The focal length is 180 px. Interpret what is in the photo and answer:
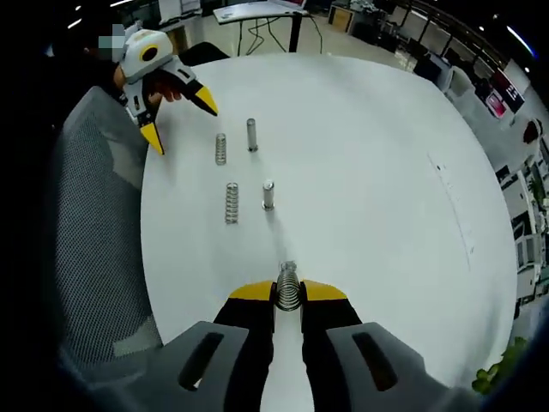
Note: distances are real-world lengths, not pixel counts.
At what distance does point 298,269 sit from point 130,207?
0.923 ft

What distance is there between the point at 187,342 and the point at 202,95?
10.53 inches

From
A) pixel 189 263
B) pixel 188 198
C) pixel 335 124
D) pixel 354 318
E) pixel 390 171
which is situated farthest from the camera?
pixel 335 124

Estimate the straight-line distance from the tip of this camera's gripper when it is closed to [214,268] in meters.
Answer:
0.114

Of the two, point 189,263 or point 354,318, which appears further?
point 189,263

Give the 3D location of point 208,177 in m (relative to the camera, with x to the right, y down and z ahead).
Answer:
(-0.106, -0.038, 0.246)

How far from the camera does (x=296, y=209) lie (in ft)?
0.772

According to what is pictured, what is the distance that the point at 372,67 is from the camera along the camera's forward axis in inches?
17.80

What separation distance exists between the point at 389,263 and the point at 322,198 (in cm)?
13.6

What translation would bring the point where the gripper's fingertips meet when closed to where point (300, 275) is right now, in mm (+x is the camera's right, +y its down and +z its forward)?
(19, 24, 78)

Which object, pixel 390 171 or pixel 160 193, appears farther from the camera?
pixel 390 171

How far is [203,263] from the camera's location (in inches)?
7.92

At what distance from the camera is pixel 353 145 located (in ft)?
0.946

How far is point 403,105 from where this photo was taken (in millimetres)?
375

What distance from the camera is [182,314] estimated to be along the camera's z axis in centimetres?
17.2

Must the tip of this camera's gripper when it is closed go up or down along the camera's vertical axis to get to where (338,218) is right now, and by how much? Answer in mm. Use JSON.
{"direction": "up", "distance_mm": 42}

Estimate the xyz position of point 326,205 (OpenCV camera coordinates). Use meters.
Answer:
(0.061, 0.003, 0.241)

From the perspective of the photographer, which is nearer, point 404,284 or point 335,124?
point 404,284

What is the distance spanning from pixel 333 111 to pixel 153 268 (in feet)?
1.344

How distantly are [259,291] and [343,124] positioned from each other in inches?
12.54

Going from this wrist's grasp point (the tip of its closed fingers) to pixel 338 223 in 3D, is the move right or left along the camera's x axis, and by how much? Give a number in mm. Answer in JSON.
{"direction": "right", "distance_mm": 72}

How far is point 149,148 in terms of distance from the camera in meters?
0.264

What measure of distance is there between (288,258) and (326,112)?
0.918ft

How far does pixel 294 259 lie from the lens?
0.692 feet

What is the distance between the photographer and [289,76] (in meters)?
0.363

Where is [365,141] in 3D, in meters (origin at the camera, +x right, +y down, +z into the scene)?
(0.156, -0.115, 0.296)

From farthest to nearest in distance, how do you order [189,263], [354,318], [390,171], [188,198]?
[390,171] → [188,198] → [189,263] → [354,318]
